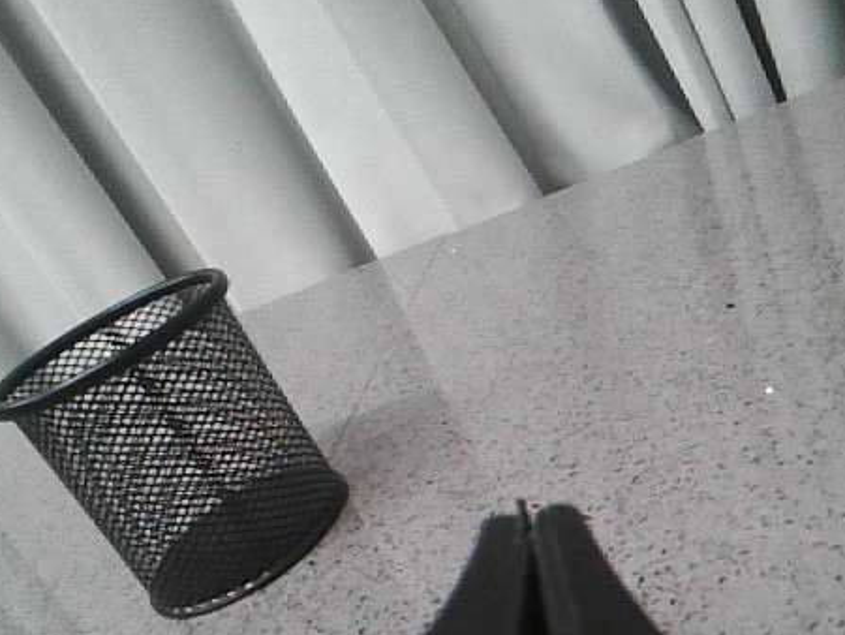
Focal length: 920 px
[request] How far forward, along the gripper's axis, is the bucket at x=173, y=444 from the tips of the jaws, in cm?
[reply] 17 cm along the approach axis.
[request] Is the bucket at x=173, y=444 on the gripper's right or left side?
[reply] Left, I think.
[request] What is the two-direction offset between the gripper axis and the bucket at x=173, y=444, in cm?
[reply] It's 12 cm left and 7 cm down.
